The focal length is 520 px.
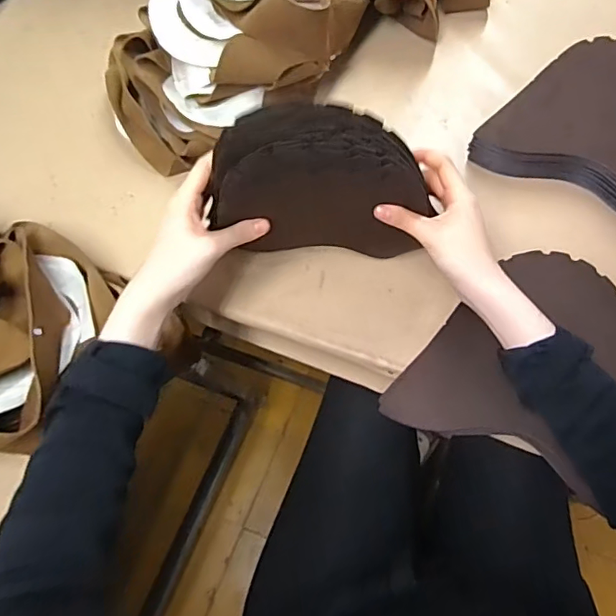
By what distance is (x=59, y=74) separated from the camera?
0.675 m

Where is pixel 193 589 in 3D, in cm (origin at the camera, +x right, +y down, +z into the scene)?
(-19.9, 52.2, 113.2)

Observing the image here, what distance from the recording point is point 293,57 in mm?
528

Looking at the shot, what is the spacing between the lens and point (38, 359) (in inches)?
19.43

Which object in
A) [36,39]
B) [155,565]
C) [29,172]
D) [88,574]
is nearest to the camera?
[88,574]

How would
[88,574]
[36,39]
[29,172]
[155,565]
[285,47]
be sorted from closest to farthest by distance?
[88,574]
[285,47]
[29,172]
[36,39]
[155,565]

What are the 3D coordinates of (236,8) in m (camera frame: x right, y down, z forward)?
(-0.075, -0.320, 0.529)

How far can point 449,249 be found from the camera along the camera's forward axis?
1.408 feet

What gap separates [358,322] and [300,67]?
0.931ft

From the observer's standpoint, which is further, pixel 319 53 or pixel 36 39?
pixel 36 39

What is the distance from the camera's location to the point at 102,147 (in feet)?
2.087

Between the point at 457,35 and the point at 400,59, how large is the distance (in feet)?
0.297

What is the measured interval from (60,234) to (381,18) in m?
0.476

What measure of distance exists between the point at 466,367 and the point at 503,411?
0.050m

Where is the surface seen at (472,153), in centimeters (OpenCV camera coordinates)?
(19.2, -17.9, 56.2)

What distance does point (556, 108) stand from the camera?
524mm

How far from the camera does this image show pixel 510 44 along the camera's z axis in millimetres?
628

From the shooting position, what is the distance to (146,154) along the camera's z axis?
611 mm

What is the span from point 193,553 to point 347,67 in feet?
3.174

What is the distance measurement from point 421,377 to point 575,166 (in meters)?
0.287

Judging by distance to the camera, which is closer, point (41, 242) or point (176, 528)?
point (41, 242)

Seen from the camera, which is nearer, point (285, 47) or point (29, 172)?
point (285, 47)

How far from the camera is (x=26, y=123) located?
65.8 cm
